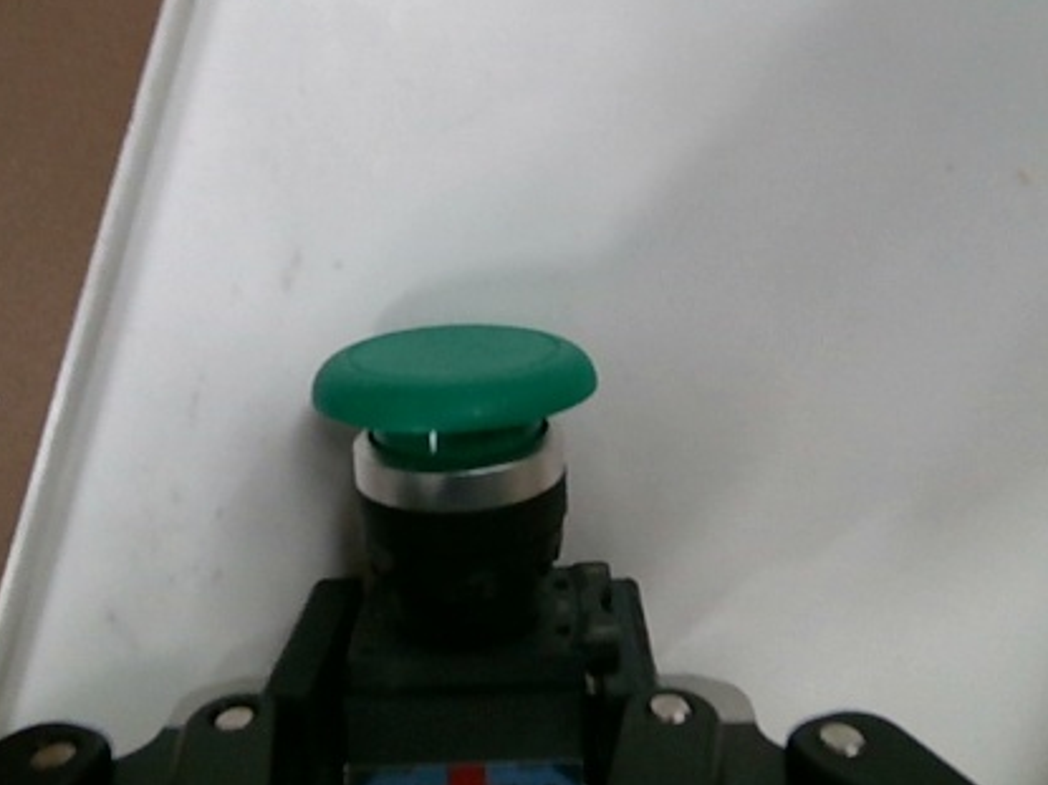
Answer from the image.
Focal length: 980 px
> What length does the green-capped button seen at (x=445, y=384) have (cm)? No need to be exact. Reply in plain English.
I make the green-capped button seen at (x=445, y=384) about 4 cm.
